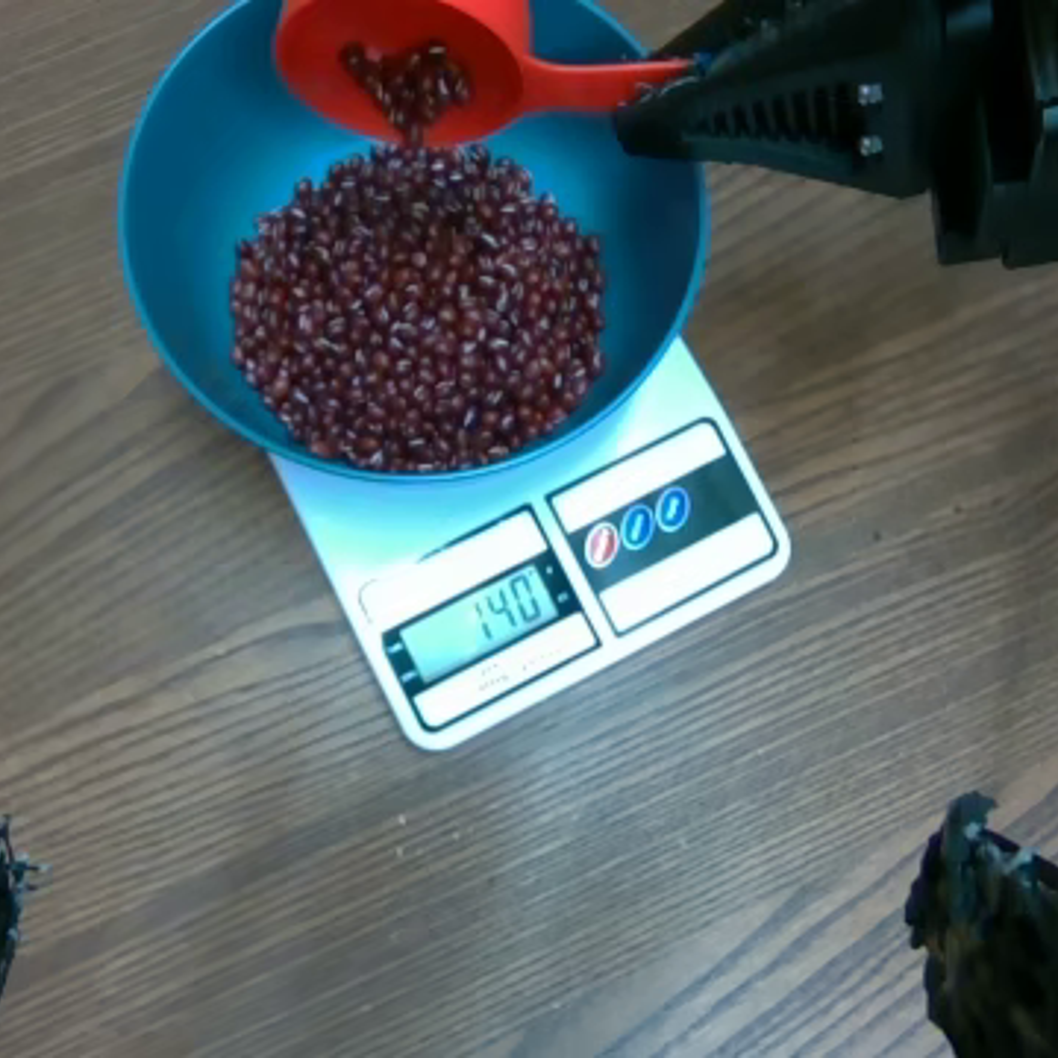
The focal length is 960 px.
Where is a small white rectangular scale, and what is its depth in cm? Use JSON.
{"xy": [524, 571], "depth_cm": 33.4}
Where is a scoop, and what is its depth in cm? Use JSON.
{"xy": [518, 86], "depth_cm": 24.1}
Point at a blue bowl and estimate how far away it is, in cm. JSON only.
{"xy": [230, 136], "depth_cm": 30.8}
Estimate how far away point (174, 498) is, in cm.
35.7
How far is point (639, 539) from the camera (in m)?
0.338
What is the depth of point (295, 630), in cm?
34.7
